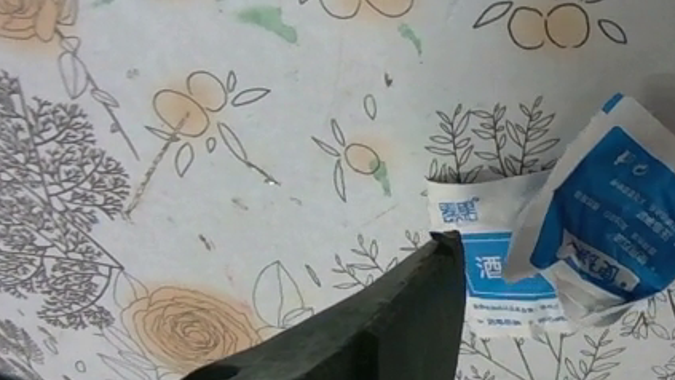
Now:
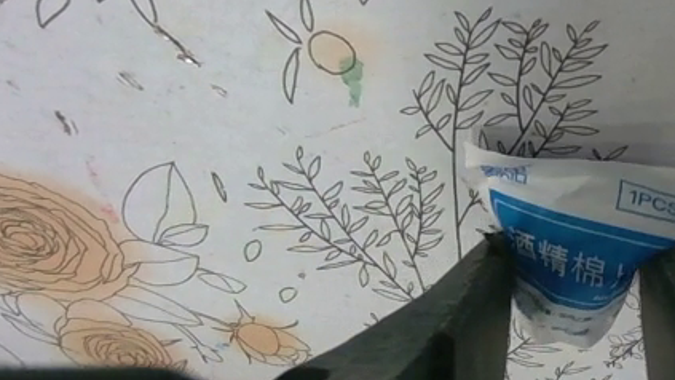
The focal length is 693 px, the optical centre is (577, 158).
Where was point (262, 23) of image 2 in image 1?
[311, 146]
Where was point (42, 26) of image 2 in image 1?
[181, 176]
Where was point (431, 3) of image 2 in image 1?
[418, 109]
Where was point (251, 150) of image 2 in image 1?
[327, 243]
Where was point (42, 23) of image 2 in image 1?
[180, 174]
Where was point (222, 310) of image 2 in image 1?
hidden
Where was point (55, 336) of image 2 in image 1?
out of view
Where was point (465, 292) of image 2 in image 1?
on the gripper
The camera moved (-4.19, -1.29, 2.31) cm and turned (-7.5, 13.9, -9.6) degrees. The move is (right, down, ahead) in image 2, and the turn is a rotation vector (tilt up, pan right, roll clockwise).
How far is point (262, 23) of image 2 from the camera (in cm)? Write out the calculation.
Match in image 1: (311, 146)
Lens distortion: small
With the camera's turn undone = (311, 146) rotated by (7.5, -13.9, 9.6) degrees = (103, -21)
Shift in x = 103 - 262 = -159 px
Pixels from centre = 103 - 577 = -474 px
Depth = (focal length · move right - pixels from centre · move ahead) / shift = (693 · (-4.19) - (-474) · 2.31) / (-159) = (-2903.67 - (-1094.94)) / (-159) = -1808.73 / (-159) = 11.4 cm
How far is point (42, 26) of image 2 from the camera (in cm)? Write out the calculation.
Match in image 1: (181, 176)
Lens distortion: too large to triangulate
Depth by eye ≈ 11.3 cm
